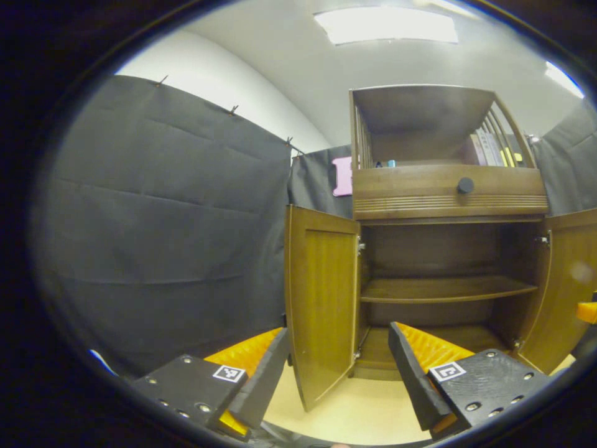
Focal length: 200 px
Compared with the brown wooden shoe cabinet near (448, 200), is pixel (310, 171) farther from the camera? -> Yes
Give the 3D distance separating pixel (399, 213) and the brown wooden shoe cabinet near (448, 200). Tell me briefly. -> ~147 mm
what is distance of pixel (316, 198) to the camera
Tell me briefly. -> Estimated at 1432 mm.
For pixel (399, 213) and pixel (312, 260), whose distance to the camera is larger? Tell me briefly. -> I'd go with pixel (399, 213).
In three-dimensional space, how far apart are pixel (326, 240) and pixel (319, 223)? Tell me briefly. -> 46 mm
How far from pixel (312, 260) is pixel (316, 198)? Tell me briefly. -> Close to 1133 mm.
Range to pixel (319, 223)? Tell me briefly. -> Estimated at 363 mm.
